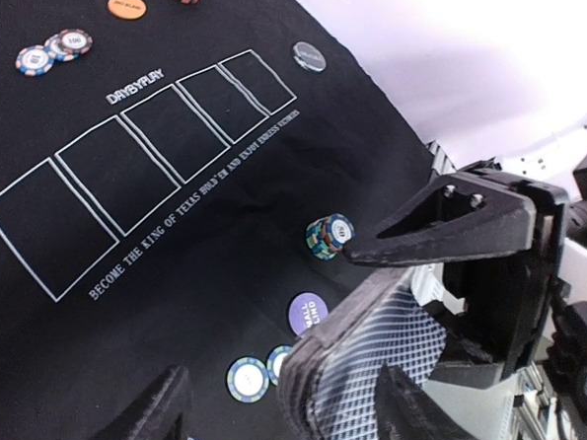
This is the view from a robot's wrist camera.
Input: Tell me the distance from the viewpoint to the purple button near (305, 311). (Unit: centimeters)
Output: 32.1 centimeters
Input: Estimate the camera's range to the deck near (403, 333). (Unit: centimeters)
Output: 12.5 centimeters
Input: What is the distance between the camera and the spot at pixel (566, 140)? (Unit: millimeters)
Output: 345 millimeters
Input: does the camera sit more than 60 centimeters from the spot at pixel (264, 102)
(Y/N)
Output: N
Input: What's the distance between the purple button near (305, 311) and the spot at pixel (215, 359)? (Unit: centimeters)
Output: 10.4 centimeters
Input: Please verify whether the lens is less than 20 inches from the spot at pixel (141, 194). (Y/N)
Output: Y
